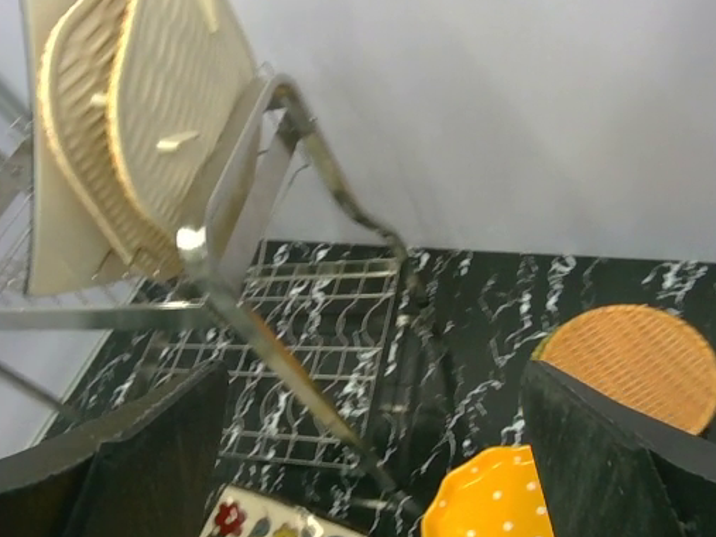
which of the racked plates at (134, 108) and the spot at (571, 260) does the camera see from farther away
the spot at (571, 260)
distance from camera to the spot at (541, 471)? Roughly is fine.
128 mm
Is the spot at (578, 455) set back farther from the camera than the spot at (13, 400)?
no
